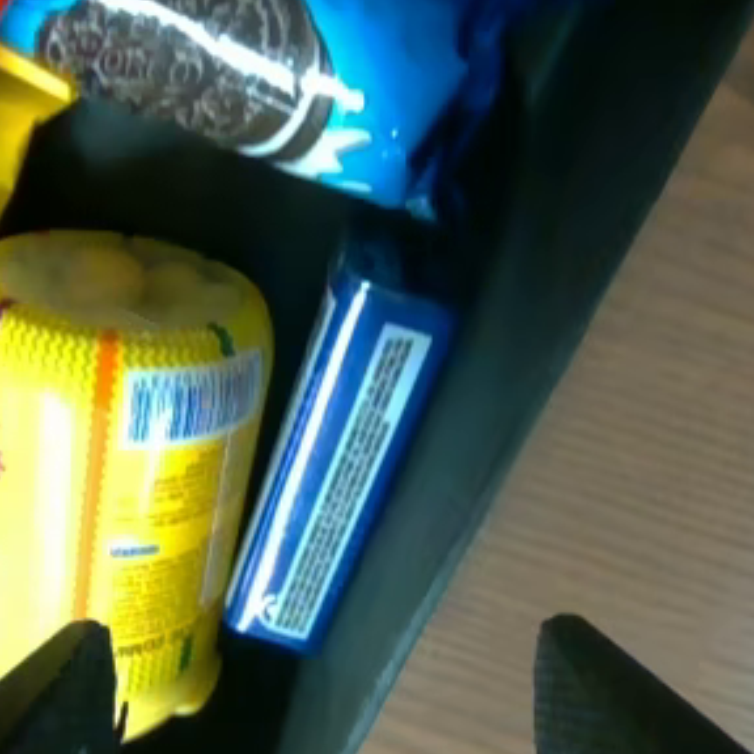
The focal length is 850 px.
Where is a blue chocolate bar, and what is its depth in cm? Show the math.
Position in the image: (378, 349)
Endpoints: (284, 428), (395, 465)
Size in the image = √((395 - 284)² + (465 - 428)²) = 117 px
Physical size ≈ 2.0 cm
Distance = focal length × physical size / size in the image = 850 × 2.0 / 117 = 14.5 cm
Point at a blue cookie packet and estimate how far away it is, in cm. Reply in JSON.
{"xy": [289, 27], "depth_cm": 11.6}
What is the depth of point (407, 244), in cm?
14.6
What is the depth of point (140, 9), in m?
0.119
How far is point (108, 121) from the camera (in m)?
0.167
